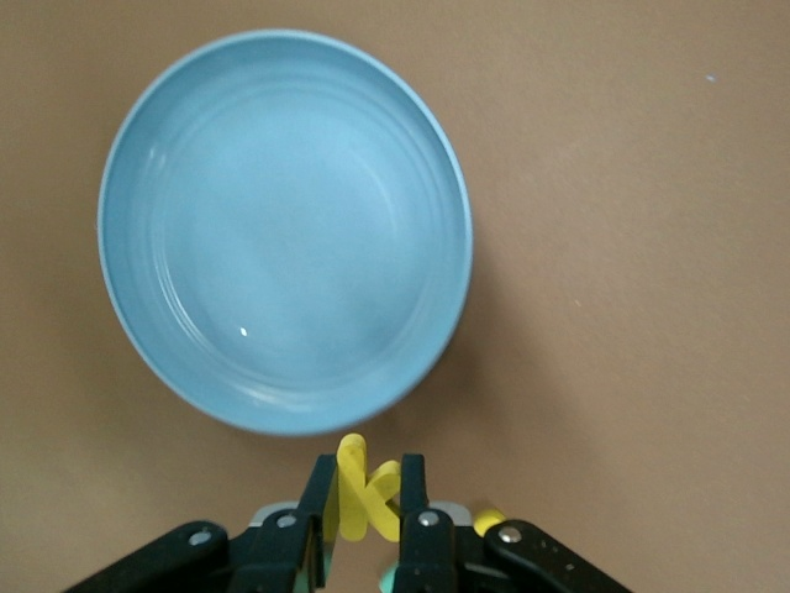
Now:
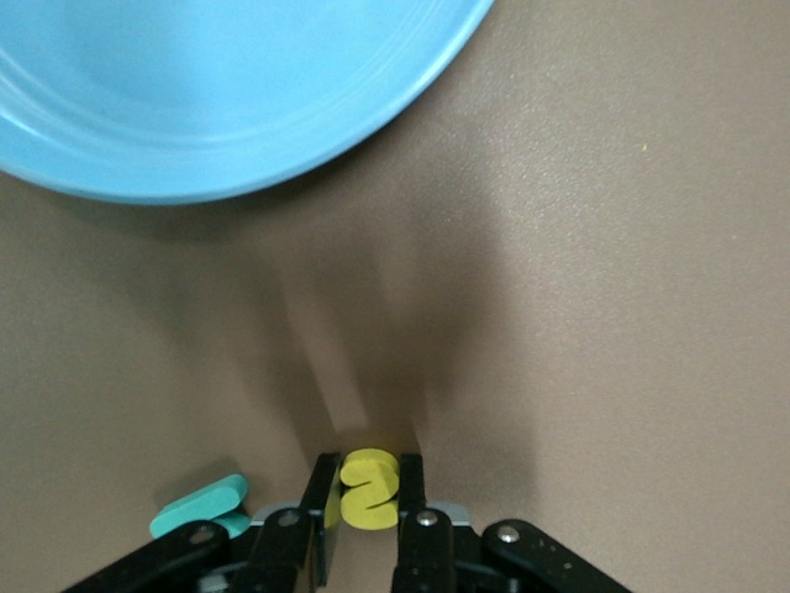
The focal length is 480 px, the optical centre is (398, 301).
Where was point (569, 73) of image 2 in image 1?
[523, 279]
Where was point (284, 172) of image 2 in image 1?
[398, 395]
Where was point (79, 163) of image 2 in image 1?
[296, 415]
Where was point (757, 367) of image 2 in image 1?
[698, 399]
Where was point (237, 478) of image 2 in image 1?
hidden
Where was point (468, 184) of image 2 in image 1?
[490, 352]
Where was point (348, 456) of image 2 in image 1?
[478, 518]
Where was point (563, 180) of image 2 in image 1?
[541, 334]
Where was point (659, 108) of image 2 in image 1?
[579, 280]
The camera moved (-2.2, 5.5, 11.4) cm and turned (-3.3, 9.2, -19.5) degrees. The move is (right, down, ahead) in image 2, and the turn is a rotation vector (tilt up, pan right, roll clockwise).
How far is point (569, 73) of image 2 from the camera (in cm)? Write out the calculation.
In image 1: (523, 279)
Lens distortion: small
Without the rotation = (523, 279) rotated by (3.3, -9.2, 19.5) degrees = (450, 282)
Disparity in y = 282 − 73 = 209 px
Pixels from centre = 282 − 301 = -19 px
Depth = (focal length × move down − pixels from centre × move ahead) / disparity = (480 × 5.5 − (-19) × 11.4) / 209 = (2640 − (-216.6)) / 209 = 2856.6 / 209 = 13.7 cm
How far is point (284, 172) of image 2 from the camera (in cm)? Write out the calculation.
In image 1: (398, 395)
Lens distortion: small
Without the rotation = (398, 395) rotated by (3.3, -9.2, 19.5) degrees = (295, 350)
Disparity in y = 350 − 172 = 178 px
Pixels from centre = 350 − 301 = 49 px
Depth = (focal length × move down − pixels from centre × move ahead) / disparity = (480 × 5.5 − 49 × 11.4) / 178 = (2640 − 558.6) / 178 = 2081.4 / 178 = 11.7 cm
